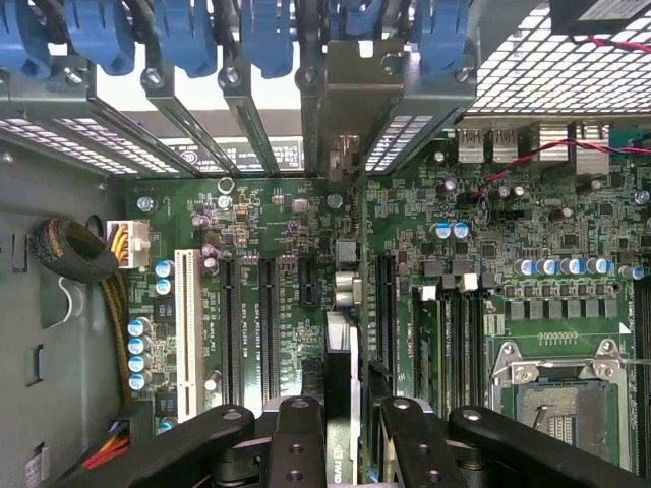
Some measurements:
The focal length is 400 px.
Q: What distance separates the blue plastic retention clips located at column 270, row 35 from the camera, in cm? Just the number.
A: 9
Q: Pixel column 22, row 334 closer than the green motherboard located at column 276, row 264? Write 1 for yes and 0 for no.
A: 1
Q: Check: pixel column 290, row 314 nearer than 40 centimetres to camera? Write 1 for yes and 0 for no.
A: 1
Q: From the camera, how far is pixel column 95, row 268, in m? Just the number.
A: 0.16
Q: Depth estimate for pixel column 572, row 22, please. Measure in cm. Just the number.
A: 9
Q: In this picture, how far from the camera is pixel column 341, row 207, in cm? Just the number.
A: 22
